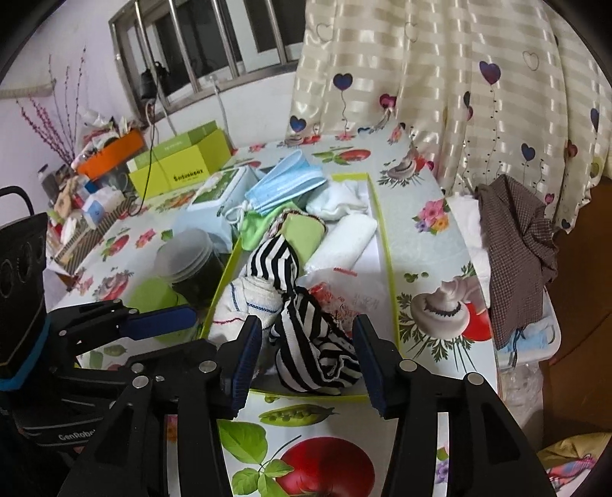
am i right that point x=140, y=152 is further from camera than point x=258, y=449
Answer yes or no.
yes

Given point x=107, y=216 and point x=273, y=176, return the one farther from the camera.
point x=107, y=216

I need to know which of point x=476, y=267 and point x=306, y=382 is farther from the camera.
point x=476, y=267

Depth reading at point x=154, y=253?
33.6 cm

